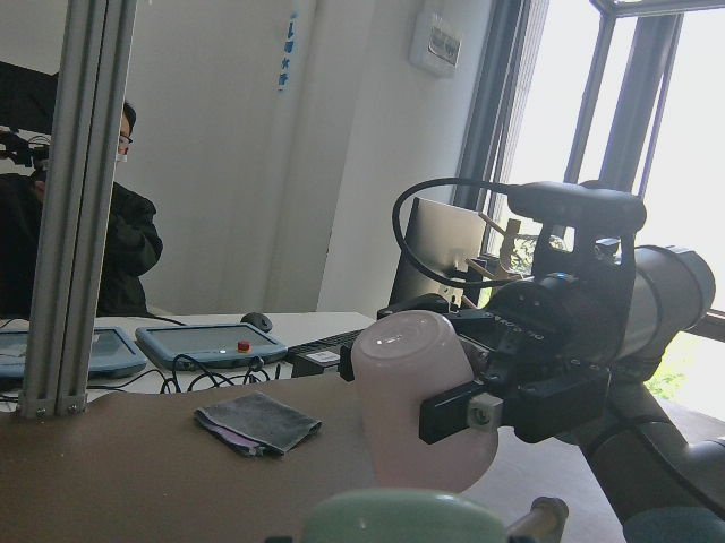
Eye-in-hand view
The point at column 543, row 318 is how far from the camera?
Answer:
Maybe 0.31 metres.
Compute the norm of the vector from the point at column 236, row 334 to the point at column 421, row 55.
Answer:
It's about 1.92 metres.
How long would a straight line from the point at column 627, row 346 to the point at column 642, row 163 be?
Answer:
My estimate is 2.74 metres.
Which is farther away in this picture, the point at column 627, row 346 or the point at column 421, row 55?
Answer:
I'd go with the point at column 421, row 55.
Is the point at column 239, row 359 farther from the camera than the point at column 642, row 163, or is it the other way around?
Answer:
Farther: the point at column 642, row 163
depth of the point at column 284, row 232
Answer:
About 2.72 metres from the camera.
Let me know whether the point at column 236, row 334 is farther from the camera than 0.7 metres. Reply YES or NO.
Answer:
YES
